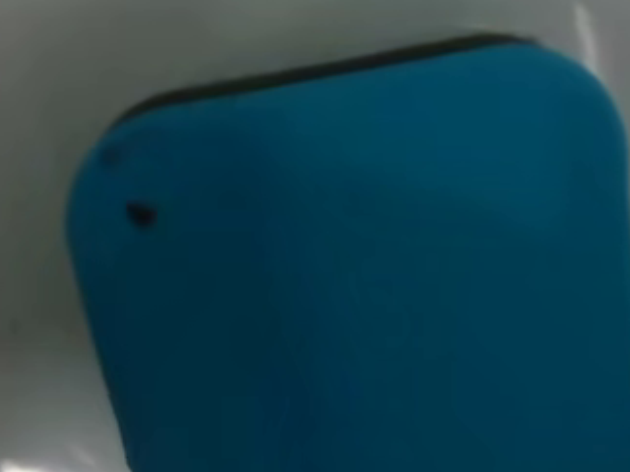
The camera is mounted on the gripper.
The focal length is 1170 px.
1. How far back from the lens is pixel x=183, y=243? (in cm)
10 centimeters
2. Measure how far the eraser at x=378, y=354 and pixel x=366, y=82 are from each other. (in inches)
1 inch
